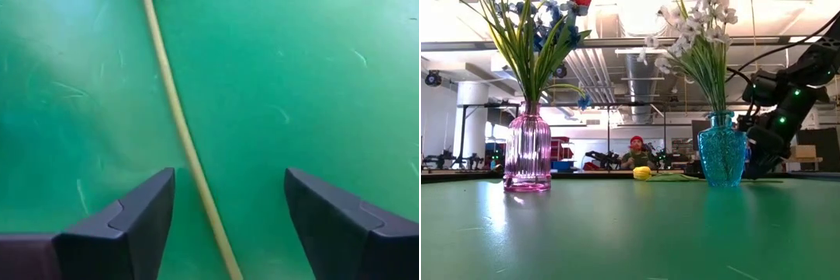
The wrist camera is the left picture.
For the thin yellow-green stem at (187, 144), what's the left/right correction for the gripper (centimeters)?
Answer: left by 2.3 centimeters
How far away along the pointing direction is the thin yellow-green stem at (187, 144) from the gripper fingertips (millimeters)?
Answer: 18 millimeters
